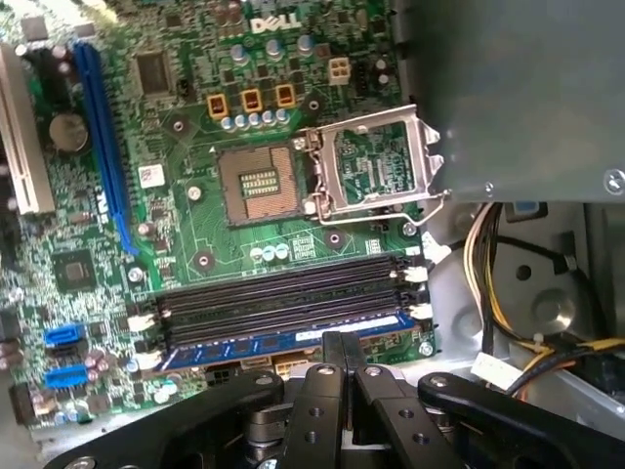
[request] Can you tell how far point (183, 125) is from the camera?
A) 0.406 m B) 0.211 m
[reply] B
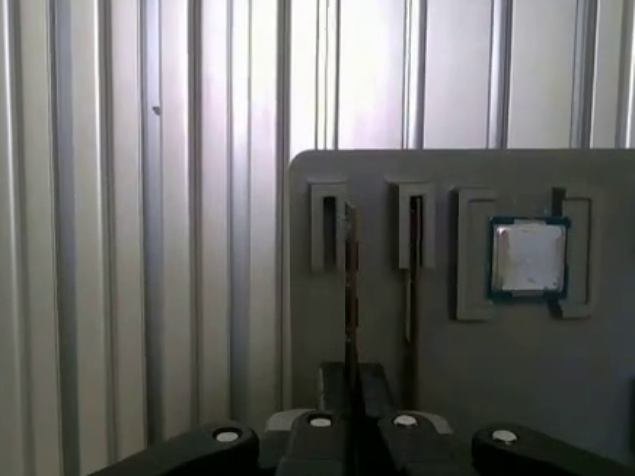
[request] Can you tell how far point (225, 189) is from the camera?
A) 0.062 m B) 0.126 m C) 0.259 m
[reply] C
